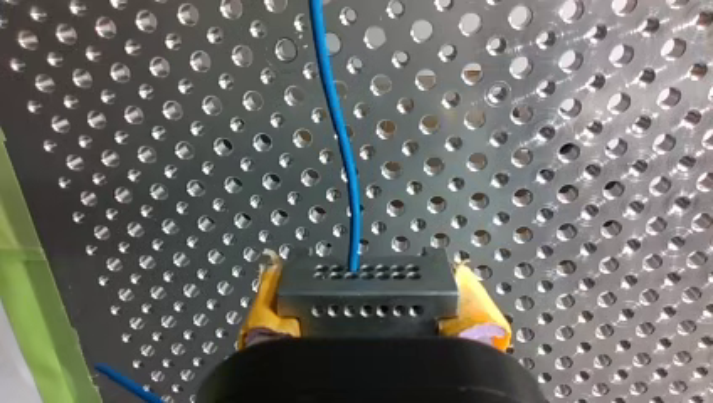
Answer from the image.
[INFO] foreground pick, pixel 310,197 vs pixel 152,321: pixel 310,197
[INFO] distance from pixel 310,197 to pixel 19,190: 157 millimeters
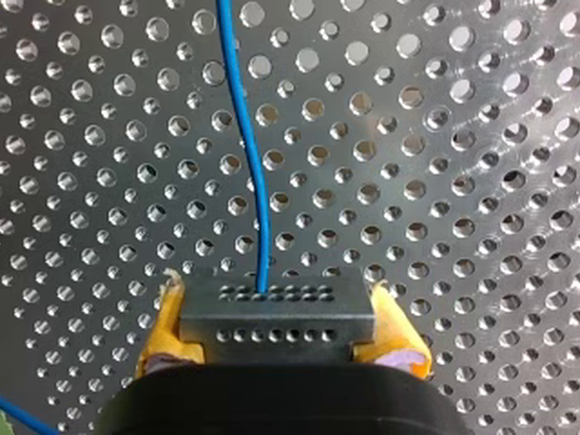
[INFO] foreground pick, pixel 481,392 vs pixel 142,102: pixel 142,102
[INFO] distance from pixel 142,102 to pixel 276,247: 90 millimeters
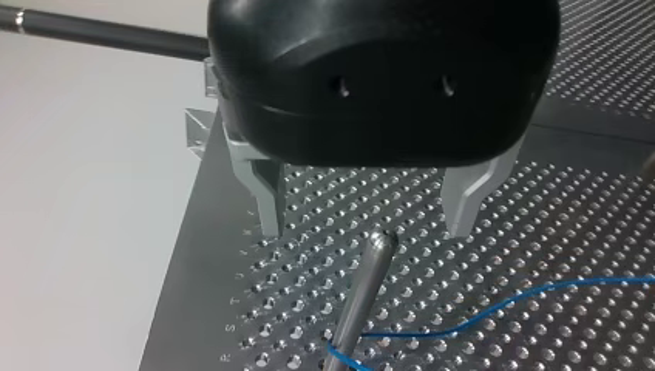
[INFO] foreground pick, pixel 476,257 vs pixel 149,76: pixel 476,257
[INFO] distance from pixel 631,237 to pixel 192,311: 388 millimeters
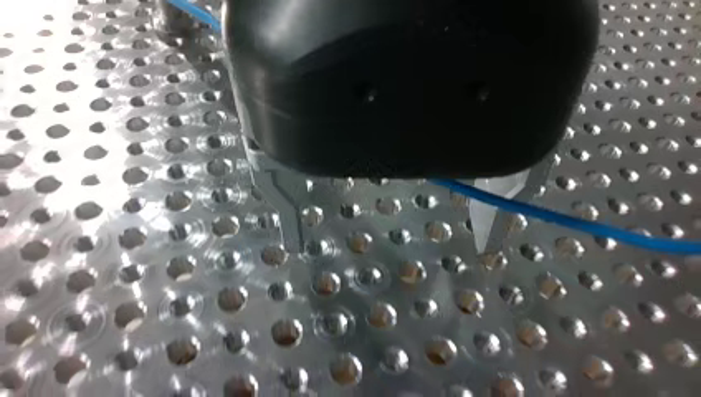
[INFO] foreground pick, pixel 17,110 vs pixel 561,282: pixel 561,282
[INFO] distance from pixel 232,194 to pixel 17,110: 97 millimeters
